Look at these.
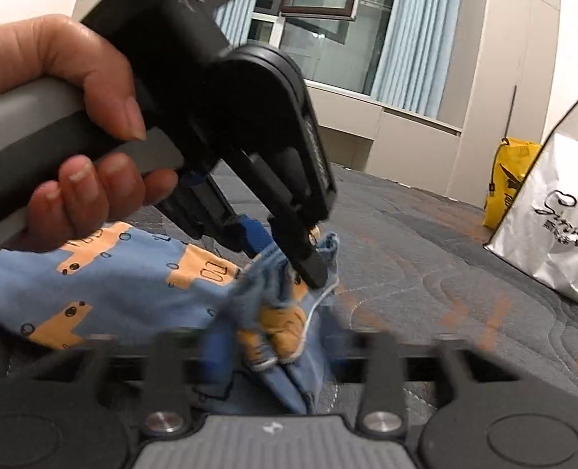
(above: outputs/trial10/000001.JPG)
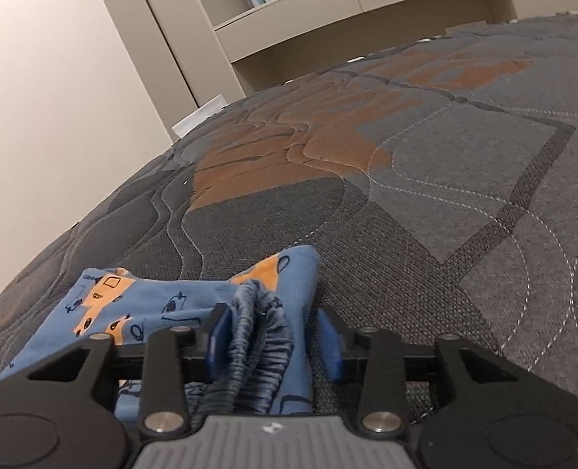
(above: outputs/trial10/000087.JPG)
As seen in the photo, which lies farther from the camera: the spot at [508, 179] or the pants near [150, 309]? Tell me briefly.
The spot at [508, 179], by depth.
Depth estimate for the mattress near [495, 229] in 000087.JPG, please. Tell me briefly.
Its depth is about 0.20 m.
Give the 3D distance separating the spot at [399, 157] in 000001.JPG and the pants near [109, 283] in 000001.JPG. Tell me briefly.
They're about 1.85 m apart.
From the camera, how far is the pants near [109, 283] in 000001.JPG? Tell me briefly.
Maybe 0.22 m.
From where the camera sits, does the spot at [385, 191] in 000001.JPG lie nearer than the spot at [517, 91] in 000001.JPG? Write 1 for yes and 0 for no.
1
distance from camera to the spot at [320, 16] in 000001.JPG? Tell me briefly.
The camera is 2.08 m from the spot at [320, 16] in 000001.JPG.
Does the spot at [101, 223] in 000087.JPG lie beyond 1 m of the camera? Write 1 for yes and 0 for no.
0
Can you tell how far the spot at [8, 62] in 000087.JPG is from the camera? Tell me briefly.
Depth: 1.16 m.
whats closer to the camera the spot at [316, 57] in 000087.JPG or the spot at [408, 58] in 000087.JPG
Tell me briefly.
Should be the spot at [408, 58] in 000087.JPG.
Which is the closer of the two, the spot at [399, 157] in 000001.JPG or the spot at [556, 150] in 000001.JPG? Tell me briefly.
Pretty sure it's the spot at [556, 150] in 000001.JPG.
